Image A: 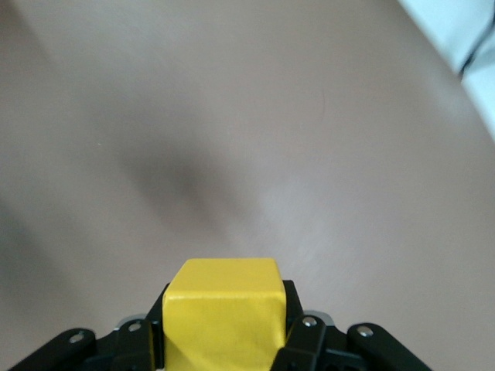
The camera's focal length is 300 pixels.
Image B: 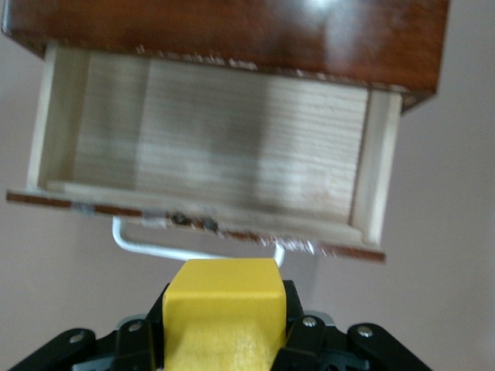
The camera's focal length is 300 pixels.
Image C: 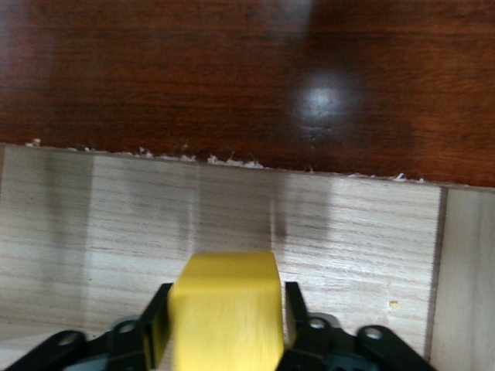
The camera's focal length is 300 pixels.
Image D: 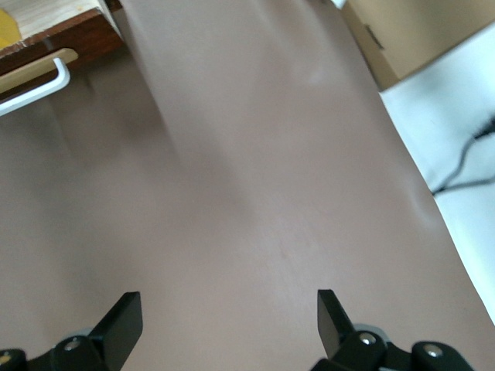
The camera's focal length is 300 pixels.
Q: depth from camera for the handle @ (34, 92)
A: 14.9 inches.
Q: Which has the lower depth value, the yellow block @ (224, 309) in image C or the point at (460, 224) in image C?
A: The yellow block @ (224, 309) in image C.
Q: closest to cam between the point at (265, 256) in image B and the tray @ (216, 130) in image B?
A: The tray @ (216, 130) in image B.
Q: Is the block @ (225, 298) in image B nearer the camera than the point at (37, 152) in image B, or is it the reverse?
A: The block @ (225, 298) in image B.
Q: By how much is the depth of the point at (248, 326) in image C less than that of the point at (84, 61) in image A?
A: 7.8 inches.
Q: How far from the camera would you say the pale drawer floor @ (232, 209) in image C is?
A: 7.7 inches.
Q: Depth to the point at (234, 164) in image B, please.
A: 12.1 inches.
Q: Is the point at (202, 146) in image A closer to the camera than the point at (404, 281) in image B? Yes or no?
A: Yes.
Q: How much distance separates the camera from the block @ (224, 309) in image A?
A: 4.8 inches.
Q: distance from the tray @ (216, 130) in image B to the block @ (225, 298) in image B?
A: 8.5 inches.
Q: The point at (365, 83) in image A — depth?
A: 13.4 inches.
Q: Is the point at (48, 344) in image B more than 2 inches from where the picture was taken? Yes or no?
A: Yes.
